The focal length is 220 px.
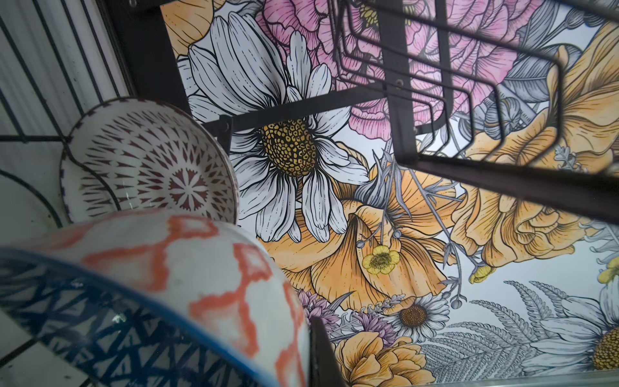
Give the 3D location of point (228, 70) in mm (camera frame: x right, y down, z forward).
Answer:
(-108, -180, 310)

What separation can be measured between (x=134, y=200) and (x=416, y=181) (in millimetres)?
361

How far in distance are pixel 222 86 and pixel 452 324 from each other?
0.585 meters

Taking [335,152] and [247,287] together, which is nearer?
[247,287]

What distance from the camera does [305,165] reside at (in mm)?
347

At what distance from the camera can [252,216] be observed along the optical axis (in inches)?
15.10

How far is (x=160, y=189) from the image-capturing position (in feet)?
0.582

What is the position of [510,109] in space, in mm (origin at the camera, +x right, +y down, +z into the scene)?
(296, -128, 309)

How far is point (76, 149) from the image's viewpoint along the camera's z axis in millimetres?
134

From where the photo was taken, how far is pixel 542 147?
0.323 meters

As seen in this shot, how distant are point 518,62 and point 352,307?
442 mm

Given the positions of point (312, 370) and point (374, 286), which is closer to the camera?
point (312, 370)

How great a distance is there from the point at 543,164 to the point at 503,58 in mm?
165

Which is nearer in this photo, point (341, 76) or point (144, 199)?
point (144, 199)

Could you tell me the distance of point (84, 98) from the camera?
0.151 meters

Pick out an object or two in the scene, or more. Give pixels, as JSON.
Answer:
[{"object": "blue bowl", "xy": [100, 318]}]

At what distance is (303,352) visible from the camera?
0.227 feet

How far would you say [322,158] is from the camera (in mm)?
342
